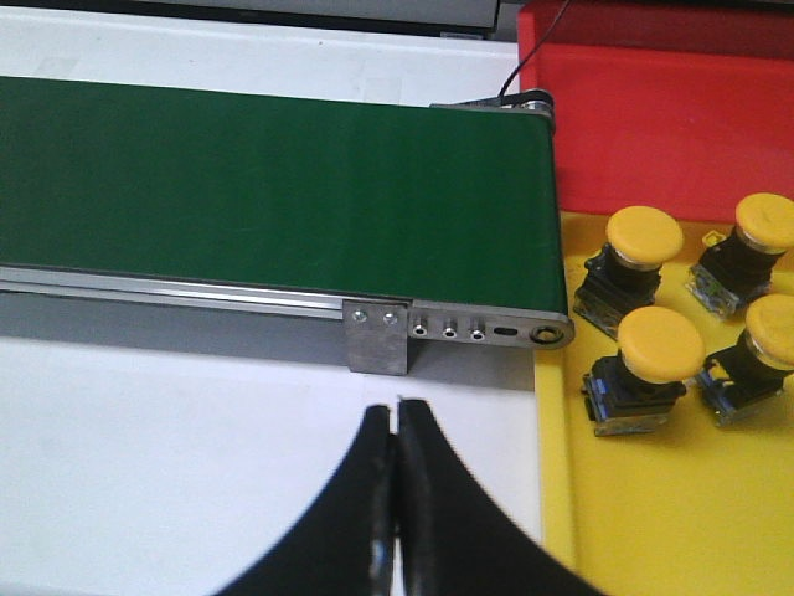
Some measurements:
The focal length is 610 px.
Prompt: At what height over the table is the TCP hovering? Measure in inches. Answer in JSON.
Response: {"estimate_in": 8.0}

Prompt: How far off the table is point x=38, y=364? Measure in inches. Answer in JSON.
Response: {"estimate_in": 0.0}

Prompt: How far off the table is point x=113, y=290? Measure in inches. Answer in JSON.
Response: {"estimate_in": 2.5}

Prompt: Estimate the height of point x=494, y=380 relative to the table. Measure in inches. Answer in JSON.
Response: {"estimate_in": 0.0}

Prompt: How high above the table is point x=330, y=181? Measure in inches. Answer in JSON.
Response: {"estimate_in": 2.9}

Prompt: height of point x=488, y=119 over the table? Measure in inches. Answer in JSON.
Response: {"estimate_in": 2.9}

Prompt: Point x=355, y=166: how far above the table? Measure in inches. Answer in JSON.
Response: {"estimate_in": 2.9}

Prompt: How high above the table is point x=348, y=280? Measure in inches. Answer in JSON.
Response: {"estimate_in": 2.8}

